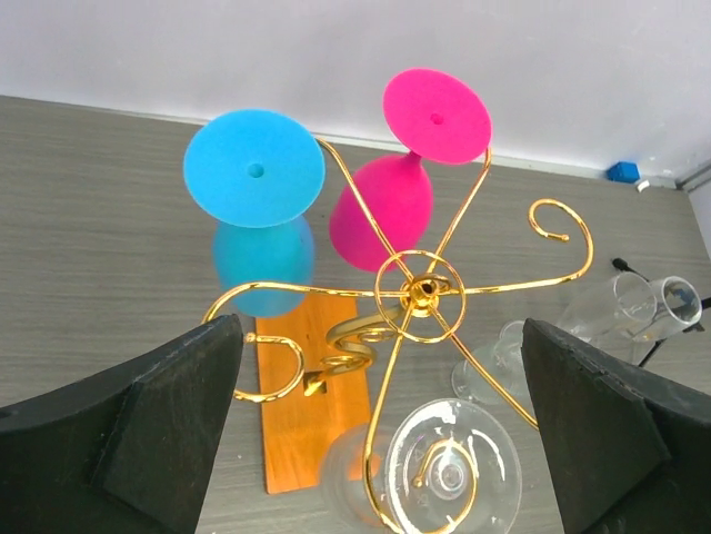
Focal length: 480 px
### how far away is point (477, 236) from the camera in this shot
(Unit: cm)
Looks like 70.0 centimeters.

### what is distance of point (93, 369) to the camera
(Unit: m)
About 0.506 meters.

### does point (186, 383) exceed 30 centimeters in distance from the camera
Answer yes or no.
No.

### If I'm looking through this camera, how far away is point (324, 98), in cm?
It's about 64.5 centimeters away.

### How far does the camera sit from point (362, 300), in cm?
It's about 60.5 centimeters away.

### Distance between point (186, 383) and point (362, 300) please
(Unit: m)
About 0.495 meters.

